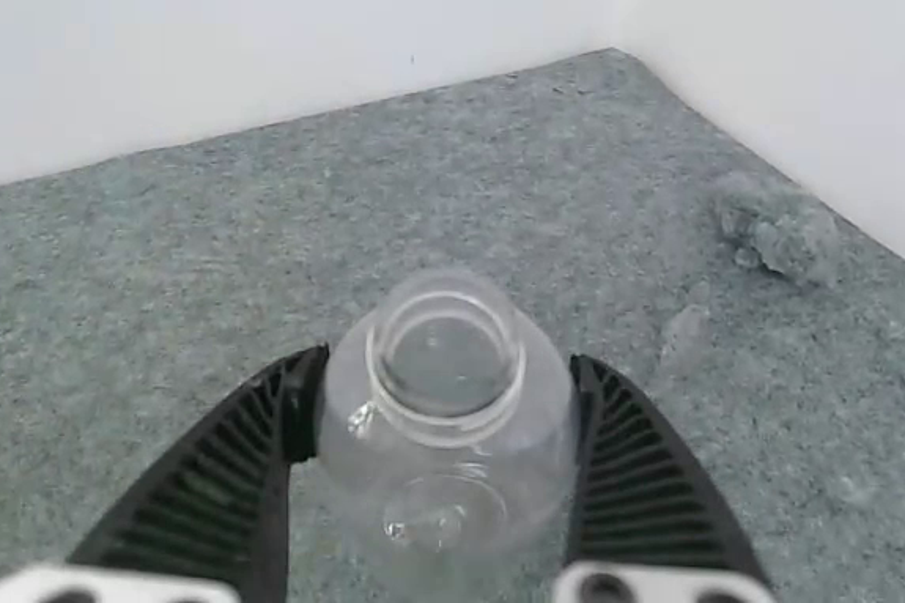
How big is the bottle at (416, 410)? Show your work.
True size ≈ 4.6 cm
Opposite edges: (343, 340), (541, 531)
Size in the image = √((541 - 343)² + (531 - 340)²) = 275 px
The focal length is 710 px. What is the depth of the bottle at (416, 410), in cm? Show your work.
Depth = focal length × true size / size in the image = 710 × 4.6 / 275 = 11.9 cm
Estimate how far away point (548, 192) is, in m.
0.537
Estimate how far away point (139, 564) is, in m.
0.079
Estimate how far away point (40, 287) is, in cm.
42.1
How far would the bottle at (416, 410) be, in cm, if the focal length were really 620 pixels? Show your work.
Depth = focal length × true size / size in the image = 620 × 4.6 / 275 = 10.4 cm
